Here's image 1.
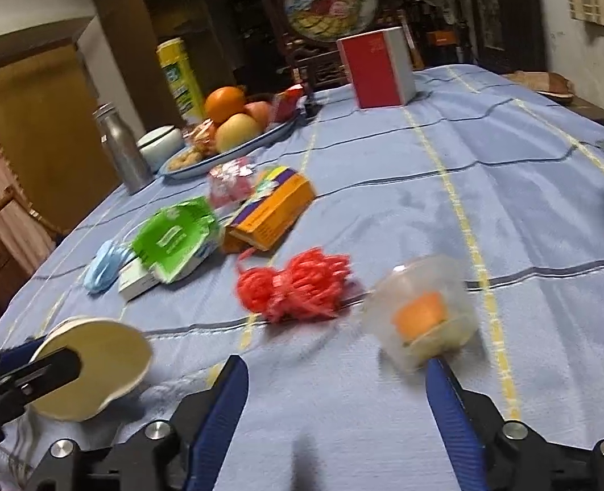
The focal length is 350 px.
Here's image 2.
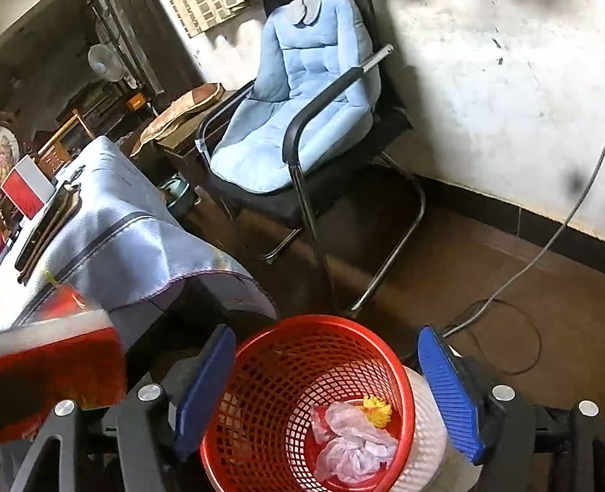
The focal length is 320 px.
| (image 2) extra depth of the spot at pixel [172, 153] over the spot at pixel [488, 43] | 82.9 cm |
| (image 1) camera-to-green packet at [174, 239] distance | 30.7 cm |
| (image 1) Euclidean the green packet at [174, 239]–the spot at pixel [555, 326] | 29.9 cm |
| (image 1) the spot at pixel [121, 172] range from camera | 67.9 cm |
